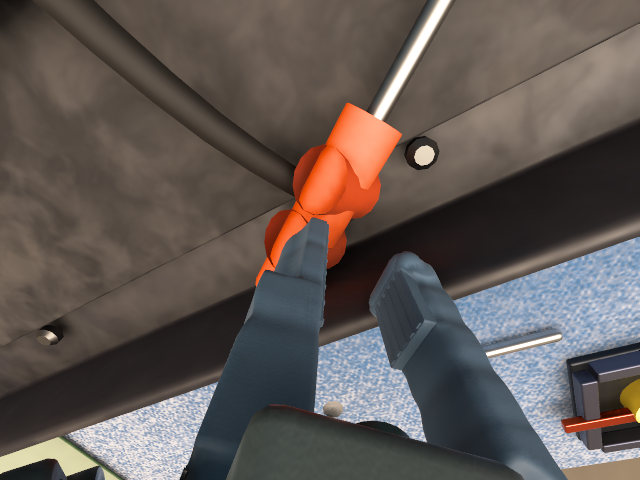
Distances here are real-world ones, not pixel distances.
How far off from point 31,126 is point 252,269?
17.1cm

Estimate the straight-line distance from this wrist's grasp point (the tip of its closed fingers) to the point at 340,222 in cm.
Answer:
2.3

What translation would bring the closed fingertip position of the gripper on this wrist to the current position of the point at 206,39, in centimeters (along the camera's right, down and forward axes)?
(-6.3, -11.5, 1.2)

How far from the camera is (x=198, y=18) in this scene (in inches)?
6.24

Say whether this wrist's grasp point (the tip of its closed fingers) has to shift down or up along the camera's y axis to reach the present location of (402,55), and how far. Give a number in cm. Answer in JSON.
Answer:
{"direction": "up", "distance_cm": 9.3}

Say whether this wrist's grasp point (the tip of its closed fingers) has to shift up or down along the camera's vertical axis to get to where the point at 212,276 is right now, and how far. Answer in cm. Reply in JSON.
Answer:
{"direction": "down", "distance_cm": 2.6}

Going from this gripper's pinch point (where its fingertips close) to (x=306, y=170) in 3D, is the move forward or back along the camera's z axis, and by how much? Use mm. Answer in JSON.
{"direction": "forward", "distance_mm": 22}

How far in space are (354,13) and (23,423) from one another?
16.02 inches

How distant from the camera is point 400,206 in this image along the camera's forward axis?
0.21 m

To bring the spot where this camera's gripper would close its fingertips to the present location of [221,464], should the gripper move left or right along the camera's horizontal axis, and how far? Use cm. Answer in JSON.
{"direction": "left", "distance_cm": 1.7}

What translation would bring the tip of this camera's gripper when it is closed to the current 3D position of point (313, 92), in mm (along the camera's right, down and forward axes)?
(-4, -91, 21)

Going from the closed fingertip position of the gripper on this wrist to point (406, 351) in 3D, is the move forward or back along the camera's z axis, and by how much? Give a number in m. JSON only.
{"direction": "back", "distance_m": 0.038}

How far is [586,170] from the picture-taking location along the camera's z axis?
166 millimetres

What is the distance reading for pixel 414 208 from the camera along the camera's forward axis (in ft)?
0.70

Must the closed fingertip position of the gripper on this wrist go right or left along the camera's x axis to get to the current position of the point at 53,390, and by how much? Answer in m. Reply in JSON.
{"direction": "left", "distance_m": 0.259}

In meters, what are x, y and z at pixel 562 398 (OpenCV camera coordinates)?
(0.256, 0.168, 0.313)

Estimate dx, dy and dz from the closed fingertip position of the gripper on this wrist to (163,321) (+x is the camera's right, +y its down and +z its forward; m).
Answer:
(-0.147, 0.072, 0.127)

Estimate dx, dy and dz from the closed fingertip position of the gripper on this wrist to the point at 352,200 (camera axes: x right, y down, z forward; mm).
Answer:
(17, -26, 5)

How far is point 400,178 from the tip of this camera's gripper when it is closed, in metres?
0.09

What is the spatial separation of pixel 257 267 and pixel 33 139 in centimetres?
17.0
